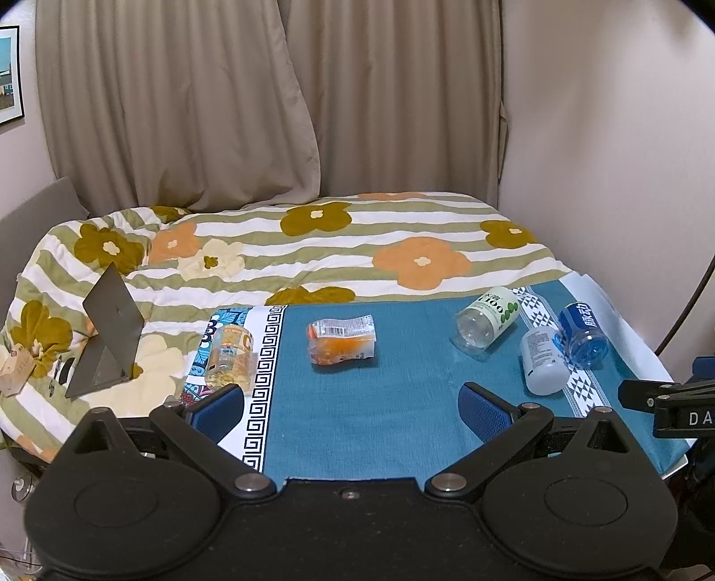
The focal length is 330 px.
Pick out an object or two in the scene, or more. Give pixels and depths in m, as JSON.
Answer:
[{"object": "open laptop", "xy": [110, 335], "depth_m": 0.612}]

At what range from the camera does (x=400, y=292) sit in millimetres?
871

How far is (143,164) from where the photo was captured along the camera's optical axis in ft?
4.021

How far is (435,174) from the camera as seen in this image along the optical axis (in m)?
1.491

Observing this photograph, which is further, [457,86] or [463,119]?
[463,119]

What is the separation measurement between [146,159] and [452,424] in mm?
1598

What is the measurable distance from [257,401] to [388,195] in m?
1.212

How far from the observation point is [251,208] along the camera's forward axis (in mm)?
1356

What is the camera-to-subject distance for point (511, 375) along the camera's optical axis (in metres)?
0.412

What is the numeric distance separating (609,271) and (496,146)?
815 mm

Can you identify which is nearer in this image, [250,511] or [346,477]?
[250,511]

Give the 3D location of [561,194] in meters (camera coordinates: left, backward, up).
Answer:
(-0.781, -1.006, 0.432)

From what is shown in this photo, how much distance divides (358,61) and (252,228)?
0.841 meters

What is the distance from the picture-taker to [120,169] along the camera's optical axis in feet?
3.924

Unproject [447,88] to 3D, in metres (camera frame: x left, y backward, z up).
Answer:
(-0.439, -1.226, 1.007)

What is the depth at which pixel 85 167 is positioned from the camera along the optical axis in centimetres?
112.0

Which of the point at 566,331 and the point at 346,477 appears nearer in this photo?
the point at 346,477

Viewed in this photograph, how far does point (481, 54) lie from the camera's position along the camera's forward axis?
1.089m
